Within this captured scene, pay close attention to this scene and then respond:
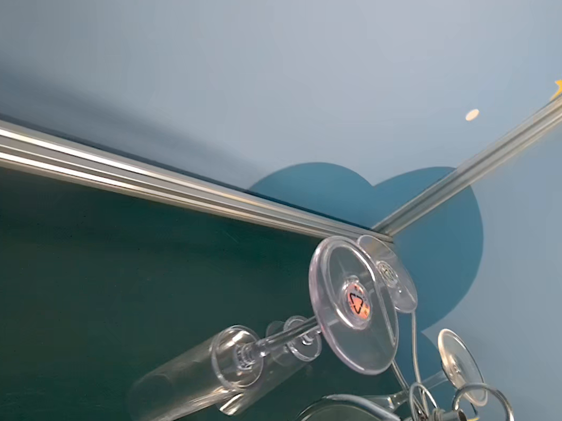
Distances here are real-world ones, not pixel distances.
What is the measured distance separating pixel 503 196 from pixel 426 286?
25.0 centimetres

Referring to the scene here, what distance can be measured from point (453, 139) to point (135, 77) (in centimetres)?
54.0

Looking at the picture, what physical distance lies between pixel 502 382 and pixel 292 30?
2.324ft

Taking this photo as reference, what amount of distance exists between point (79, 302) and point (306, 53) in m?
0.368

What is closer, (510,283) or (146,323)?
(146,323)

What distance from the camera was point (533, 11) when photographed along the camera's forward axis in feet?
1.534

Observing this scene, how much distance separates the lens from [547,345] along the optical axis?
0.599 metres

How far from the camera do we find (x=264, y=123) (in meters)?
0.525

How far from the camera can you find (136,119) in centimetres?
46.9

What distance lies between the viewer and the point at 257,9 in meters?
0.394

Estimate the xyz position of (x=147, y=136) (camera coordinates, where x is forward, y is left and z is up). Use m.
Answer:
(0.494, 0.160, 0.080)

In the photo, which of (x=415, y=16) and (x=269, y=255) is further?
(x=269, y=255)

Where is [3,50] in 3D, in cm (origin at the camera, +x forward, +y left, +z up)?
(37.9, 23.5, 12.5)

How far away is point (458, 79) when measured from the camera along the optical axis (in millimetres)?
538

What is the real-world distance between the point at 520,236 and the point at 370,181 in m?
0.330

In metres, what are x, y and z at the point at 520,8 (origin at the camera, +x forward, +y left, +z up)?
(0.459, -0.308, 0.238)

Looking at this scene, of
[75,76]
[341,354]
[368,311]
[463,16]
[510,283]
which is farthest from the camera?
[510,283]

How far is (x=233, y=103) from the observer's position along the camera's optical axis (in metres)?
0.483

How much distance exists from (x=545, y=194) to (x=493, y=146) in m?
0.138

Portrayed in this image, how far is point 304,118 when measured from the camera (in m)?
0.531

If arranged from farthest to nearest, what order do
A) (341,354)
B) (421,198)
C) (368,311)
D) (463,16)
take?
(421,198) > (463,16) > (368,311) > (341,354)

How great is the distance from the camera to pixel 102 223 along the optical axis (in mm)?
500

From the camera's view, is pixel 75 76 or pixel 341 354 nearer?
pixel 341 354
